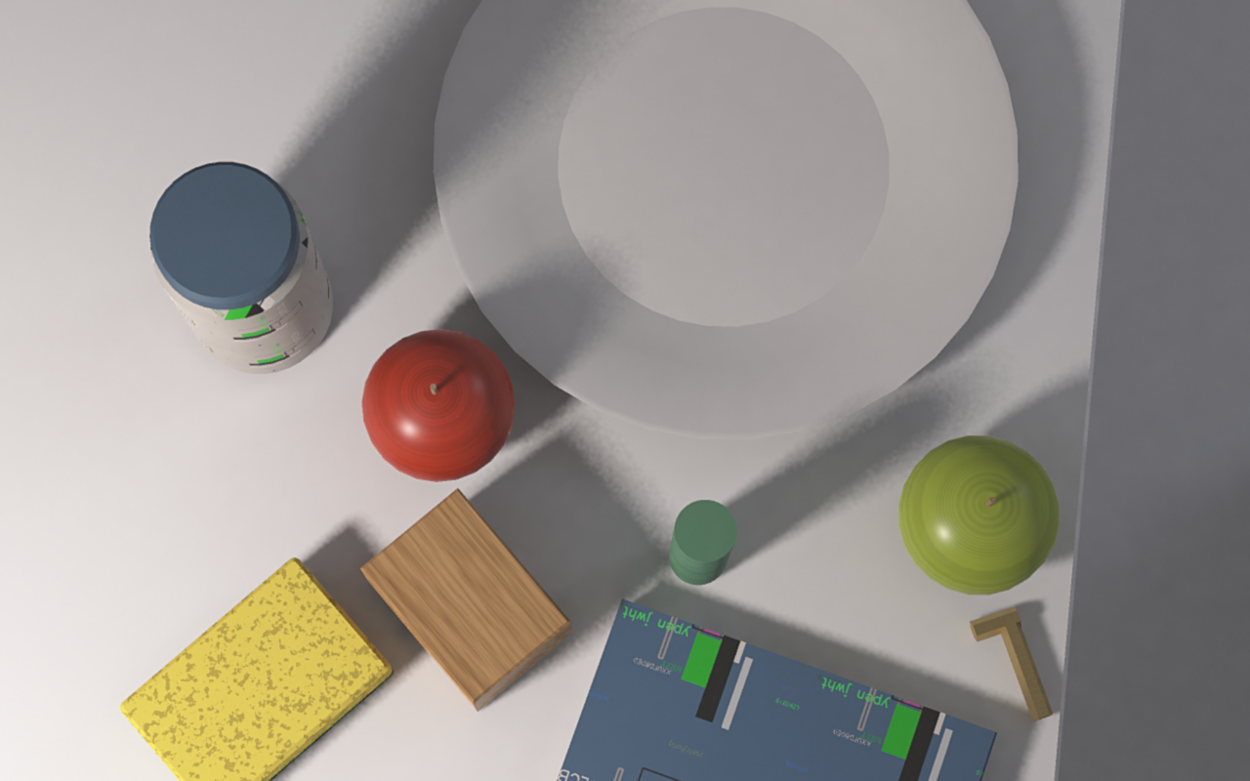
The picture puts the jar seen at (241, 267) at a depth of 1050 millimeters.
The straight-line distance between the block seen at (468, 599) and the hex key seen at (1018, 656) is 239 millimeters.
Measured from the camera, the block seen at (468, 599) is 1112 millimeters away.
